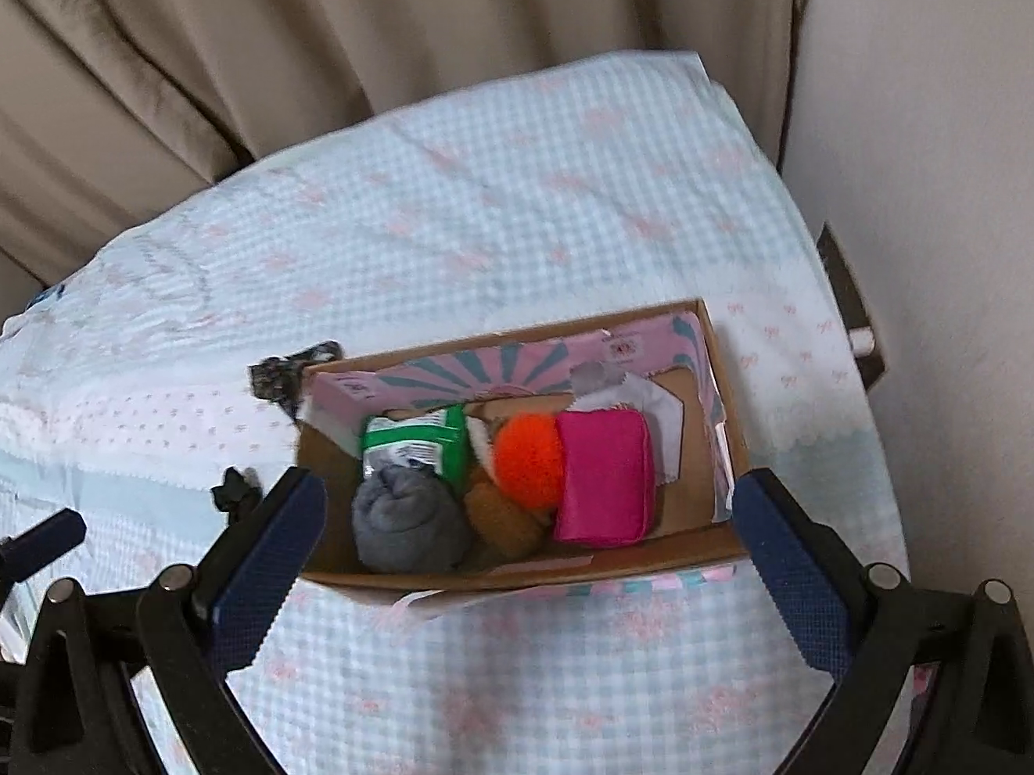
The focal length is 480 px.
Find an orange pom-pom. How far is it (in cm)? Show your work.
Location: (527, 451)
Edges: (528, 413), (528, 509)
Size in pixels = 509 - 413 = 96 px
Physical size ≈ 6.9 cm
Depth = focal length × physical size / size in pixels = 480 × 6.9 / 96 = 34.5 cm
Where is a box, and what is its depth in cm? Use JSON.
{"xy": [518, 370], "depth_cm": 35.9}
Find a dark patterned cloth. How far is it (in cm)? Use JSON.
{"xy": [275, 378], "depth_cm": 45.1}
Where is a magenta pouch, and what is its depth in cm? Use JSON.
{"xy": [610, 476], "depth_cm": 30.8}
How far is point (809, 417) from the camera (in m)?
0.334
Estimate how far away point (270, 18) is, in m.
0.535
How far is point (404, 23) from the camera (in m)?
0.602
